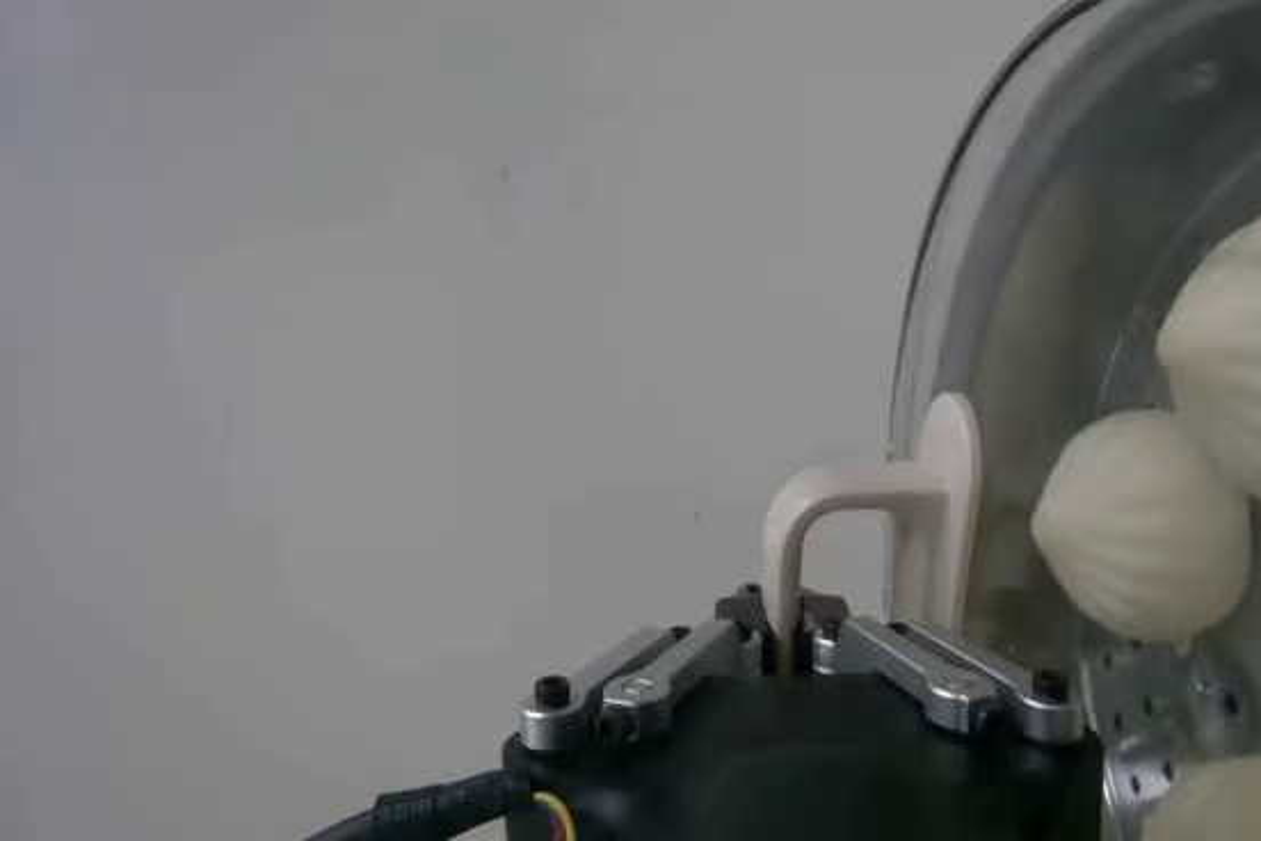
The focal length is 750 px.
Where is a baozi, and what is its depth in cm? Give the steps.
Position in the image: (1136, 524)
Edges: (1067, 446), (1220, 618)
Size in the image = sqrt((1220 - 1067)^2 + (618 - 446)^2) = 230 px
Physical size ≈ 7.3 cm
Distance from the camera = focal length * physical size / size in the image = 750 * 7.3 / 230 = 23.8 cm
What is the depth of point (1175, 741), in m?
0.273
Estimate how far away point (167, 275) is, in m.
0.496
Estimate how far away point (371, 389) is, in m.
0.511
